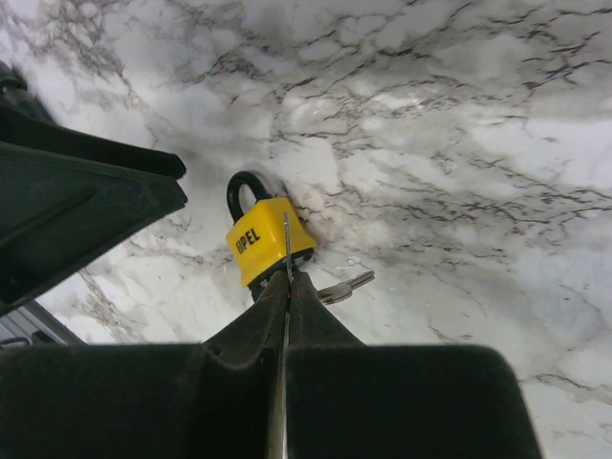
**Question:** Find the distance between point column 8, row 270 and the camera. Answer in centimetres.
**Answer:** about 14.8 cm

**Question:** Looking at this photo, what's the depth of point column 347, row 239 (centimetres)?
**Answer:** about 20.3 cm

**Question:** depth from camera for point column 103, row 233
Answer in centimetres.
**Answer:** about 15.8 cm

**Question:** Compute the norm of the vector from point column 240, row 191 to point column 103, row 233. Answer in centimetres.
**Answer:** about 9.6 cm

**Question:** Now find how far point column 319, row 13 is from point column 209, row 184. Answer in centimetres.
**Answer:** about 12.6 cm

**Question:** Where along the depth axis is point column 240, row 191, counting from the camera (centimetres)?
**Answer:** about 23.9 cm

